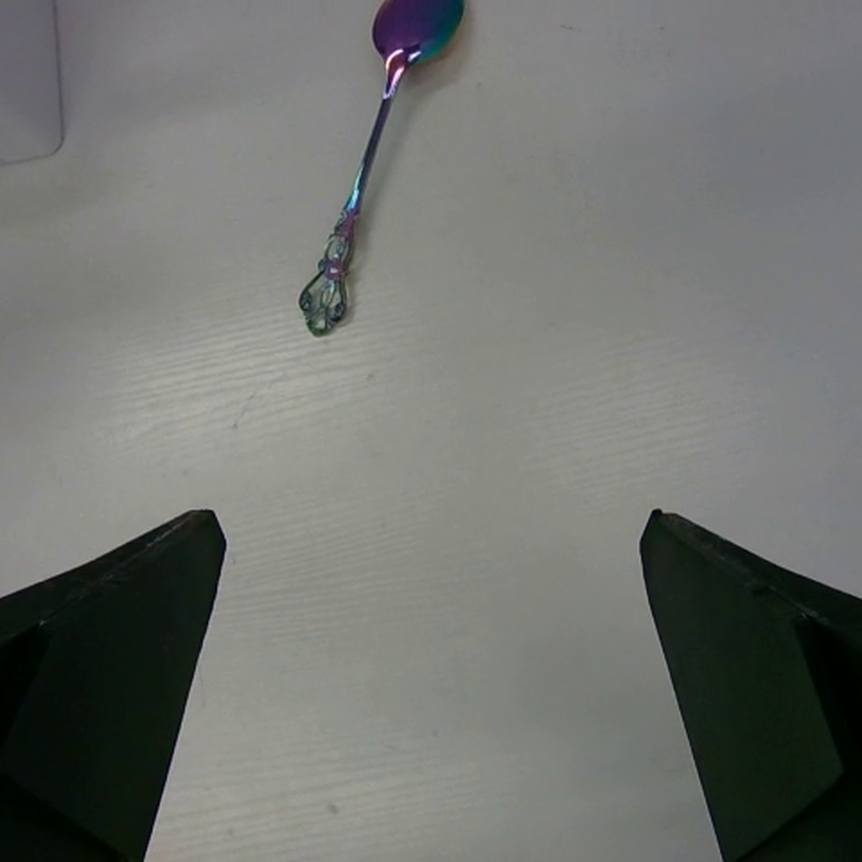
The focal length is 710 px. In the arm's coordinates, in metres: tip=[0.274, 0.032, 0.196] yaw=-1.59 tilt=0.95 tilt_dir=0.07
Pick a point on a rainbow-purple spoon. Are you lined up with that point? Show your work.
Rainbow-purple spoon: pixel (370, 153)
Going straight down, the gripper lands at: (483, 507)
Offset right in the image ≈ -0.053 m
Offset up in the image ≈ 0.174 m
Image right, in the arm's axes = (cos(yaw), sin(yaw)) = (cos(-1.59), sin(-1.59)) = (-0.019, -1.000)
Image up, in the arm's axes = (-sin(yaw), cos(yaw)) = (1.000, -0.019)
Move = offset right * image right + offset up * image up = -0.053 * (-0.019, -1.000) + 0.174 * (1.000, -0.019) = (0.175, 0.050) m
Goal = tip + move = (0.274, 0.032) + (0.175, 0.050) = (0.449, 0.082) m
Distance to move = sqrt(0.175^2 + 0.050^2) = 0.182 m
Lined up (within 0.02 m)? 0.182 >= 0.02, so no
